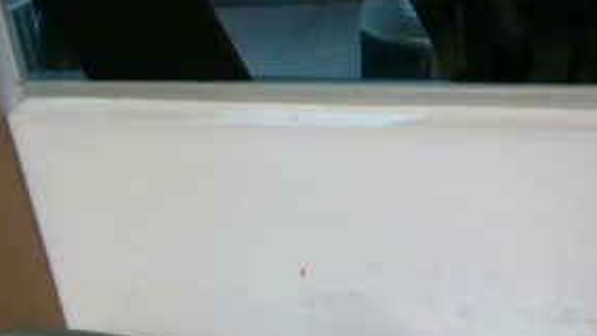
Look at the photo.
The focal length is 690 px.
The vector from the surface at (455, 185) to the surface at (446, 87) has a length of 9.5 centimetres.
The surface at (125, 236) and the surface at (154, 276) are 6.2 centimetres apart.
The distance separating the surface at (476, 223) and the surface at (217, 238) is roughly 28.7 centimetres.
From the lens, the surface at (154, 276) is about 84.2 centimetres away.
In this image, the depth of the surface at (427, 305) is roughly 73.9 centimetres.
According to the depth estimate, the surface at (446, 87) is 66.1 centimetres from the camera.
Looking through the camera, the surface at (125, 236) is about 82.6 centimetres away.
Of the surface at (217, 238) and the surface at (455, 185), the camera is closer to the surface at (455, 185).
